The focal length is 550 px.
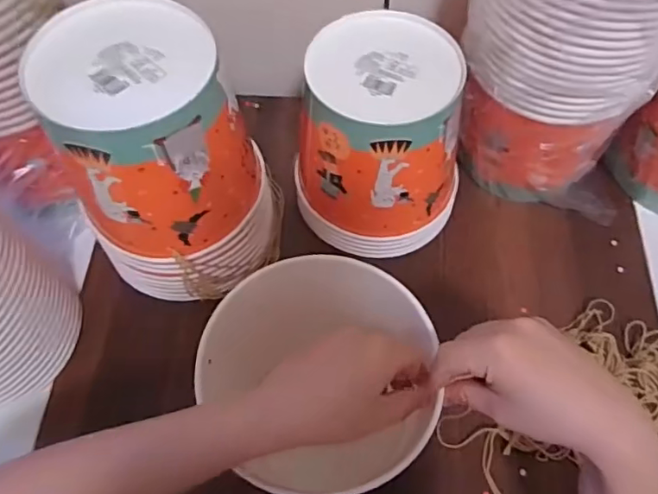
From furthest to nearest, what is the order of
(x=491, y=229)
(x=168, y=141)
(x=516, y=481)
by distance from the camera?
(x=491, y=229) → (x=516, y=481) → (x=168, y=141)

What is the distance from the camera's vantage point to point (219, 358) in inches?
14.64

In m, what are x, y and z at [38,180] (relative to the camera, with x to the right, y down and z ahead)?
(-0.261, -0.058, 0.521)

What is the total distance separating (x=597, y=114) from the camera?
1.474ft

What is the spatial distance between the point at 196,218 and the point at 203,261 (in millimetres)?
57

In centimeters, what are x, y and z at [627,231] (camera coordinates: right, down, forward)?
(31.2, -1.6, 55.8)

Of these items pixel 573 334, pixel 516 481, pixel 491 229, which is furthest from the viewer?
pixel 491 229

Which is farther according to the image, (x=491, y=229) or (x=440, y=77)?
(x=491, y=229)

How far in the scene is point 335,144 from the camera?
45.4cm

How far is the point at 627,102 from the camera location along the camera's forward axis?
17.51 inches

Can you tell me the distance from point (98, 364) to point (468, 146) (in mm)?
411

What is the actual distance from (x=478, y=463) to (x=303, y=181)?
11.97 inches

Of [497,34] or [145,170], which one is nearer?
[145,170]

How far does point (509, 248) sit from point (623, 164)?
16.1 cm

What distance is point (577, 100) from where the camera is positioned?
1.421ft

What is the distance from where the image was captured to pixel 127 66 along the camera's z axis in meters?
0.41

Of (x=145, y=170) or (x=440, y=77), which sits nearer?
(x=145, y=170)

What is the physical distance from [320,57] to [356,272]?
0.18 metres

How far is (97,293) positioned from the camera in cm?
53.3

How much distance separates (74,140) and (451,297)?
1.123 ft

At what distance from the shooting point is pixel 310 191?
1.744 ft

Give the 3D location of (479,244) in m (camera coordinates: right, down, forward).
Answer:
(0.154, -0.002, 0.554)

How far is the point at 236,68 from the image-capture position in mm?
655
